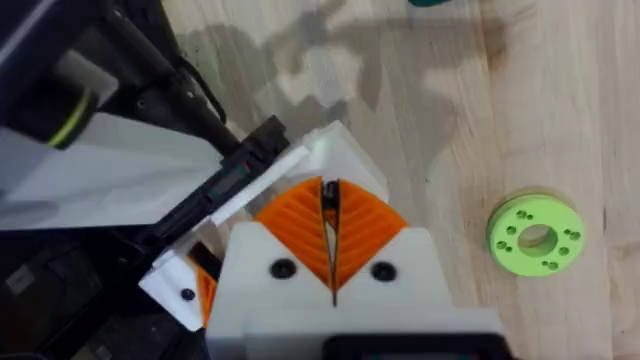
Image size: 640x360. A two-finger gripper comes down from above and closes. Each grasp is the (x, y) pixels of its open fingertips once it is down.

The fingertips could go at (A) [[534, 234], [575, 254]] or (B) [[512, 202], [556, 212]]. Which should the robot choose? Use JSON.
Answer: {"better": "A", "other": "too_narrow"}

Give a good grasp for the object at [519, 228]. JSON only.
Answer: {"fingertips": [[534, 229], [579, 201]]}

